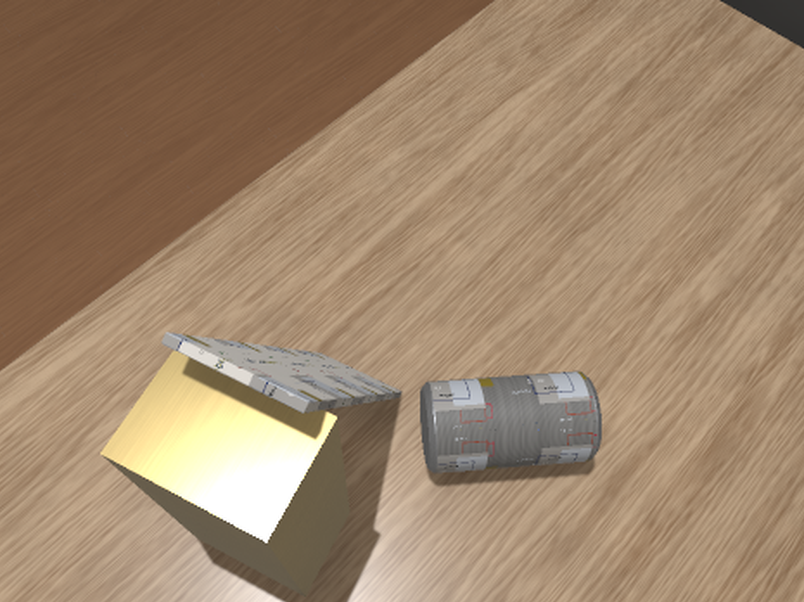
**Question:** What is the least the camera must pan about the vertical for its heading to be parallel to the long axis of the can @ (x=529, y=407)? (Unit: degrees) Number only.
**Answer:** 81

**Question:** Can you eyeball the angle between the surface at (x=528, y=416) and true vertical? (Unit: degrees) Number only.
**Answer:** 76

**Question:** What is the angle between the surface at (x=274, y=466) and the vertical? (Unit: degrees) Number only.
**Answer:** 90

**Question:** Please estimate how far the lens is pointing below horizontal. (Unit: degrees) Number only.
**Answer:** 61

